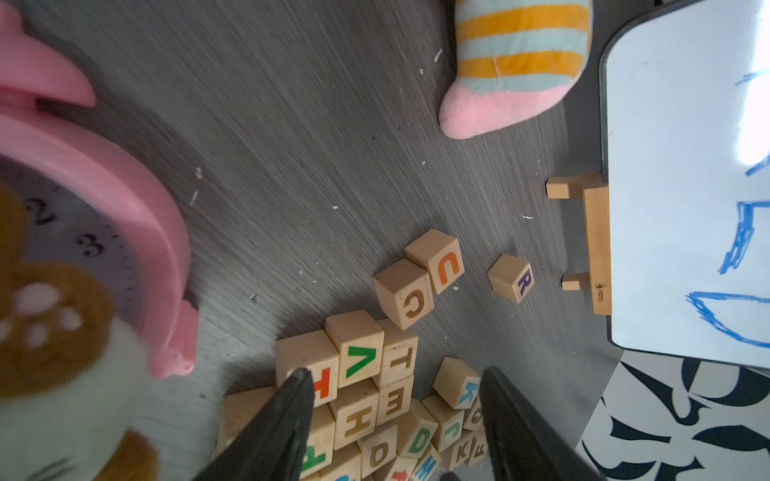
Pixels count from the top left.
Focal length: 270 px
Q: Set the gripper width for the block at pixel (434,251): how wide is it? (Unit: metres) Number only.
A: 0.031
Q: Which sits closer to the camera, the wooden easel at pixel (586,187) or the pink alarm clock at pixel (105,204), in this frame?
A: pink alarm clock
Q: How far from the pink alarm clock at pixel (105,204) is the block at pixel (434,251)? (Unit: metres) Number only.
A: 0.157
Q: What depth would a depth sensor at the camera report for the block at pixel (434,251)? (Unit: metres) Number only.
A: 0.185
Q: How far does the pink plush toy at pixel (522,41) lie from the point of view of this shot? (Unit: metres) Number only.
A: 0.134
